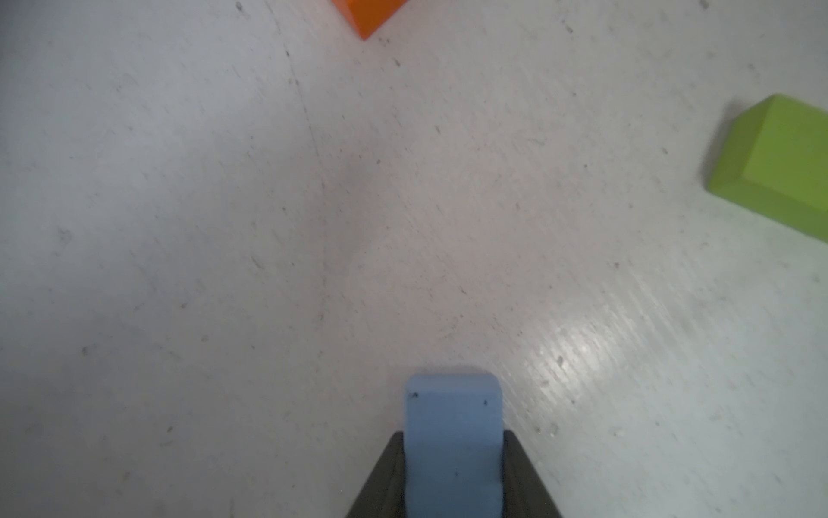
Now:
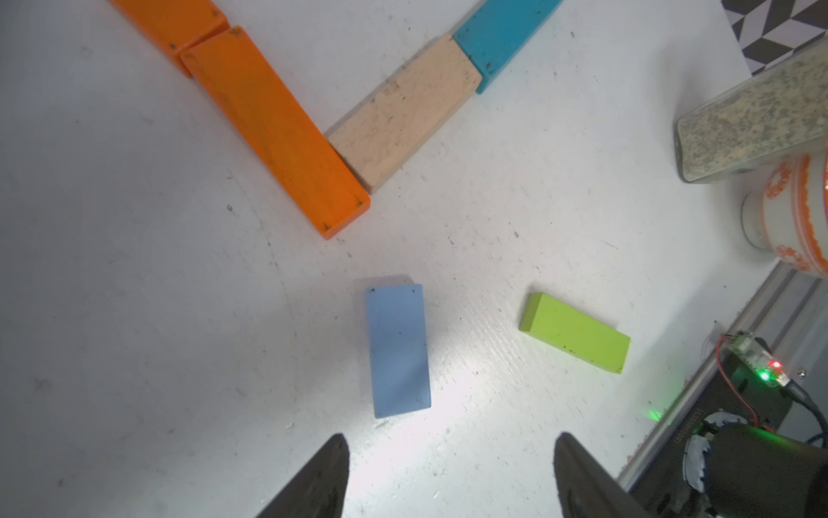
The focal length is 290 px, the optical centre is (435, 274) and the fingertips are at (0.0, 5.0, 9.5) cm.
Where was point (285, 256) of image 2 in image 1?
[308, 70]
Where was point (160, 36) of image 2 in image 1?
out of view
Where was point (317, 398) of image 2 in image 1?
[354, 283]
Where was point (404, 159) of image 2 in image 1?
out of view
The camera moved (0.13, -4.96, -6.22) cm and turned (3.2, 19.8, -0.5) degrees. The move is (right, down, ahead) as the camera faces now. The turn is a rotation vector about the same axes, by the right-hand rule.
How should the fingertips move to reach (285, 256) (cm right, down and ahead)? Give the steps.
In image 1: (308, 70)
Lens distortion: small
Without the rotation = (308, 70) rotated by (-3.2, -19.8, 0.5) degrees = (173, 45)
Disparity in y = 45 − 256 = -211 px
Pixels from centre = 45 − 274 = -229 px
Depth = (focal length × move down − pixels from centre × move ahead) ÷ disparity = (290 × (-4.96) − (-229) × (-6.22)) ÷ (-211) = (-1438.4 − 1424.38) ÷ (-211) = -2862.78 ÷ (-211) = 13.6 cm
Right of the camera = (x − centre x) × depth ÷ focal length = (285 − 435) × 13.6 ÷ 290 = -7.0 cm
Down from the camera = (y − centre y) × depth ÷ focal length = (256 − 274) × 13.6 ÷ 290 = -0.8 cm
Offset = (right, down, depth) − fingertips = (-7.0, -0.8, 13.6) − (0.0, 5.0, 9.5) = (-7.0, -5.8, 4.1) cm
Between the fingers? no
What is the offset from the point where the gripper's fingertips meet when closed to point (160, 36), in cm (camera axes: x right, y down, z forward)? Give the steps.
In image 1: out of view, so can't triangulate
Depth ≈ 11.7 cm
Right of the camera ≈ -11.1 cm
Down from the camera ≈ -9.0 cm
Offset = (right, down, depth) − fingertips = (-11.1, -9.0, 11.7) − (0.0, 5.0, 9.5) = (-11.1, -14.0, 2.2) cm
Between the fingers? no
